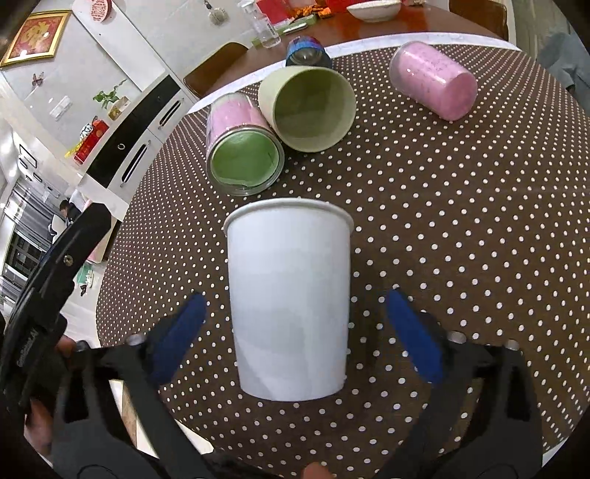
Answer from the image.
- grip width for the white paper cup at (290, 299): 56 millimetres
